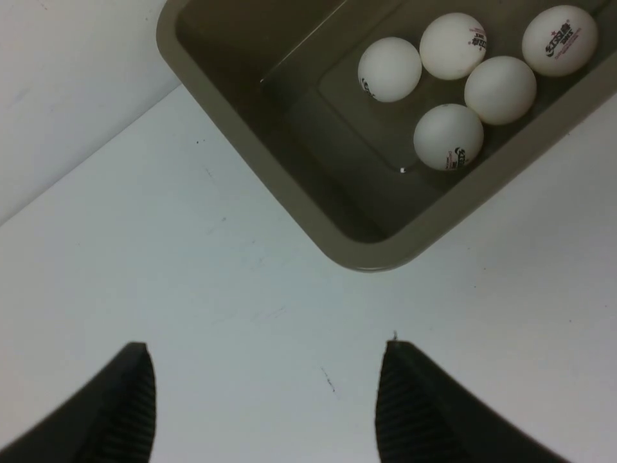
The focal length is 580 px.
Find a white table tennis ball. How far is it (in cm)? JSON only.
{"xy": [391, 62], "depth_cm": 35.7}
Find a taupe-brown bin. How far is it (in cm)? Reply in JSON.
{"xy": [263, 55], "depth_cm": 41.0}
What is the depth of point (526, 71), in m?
0.337
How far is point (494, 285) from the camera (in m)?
0.343
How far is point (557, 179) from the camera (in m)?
0.348
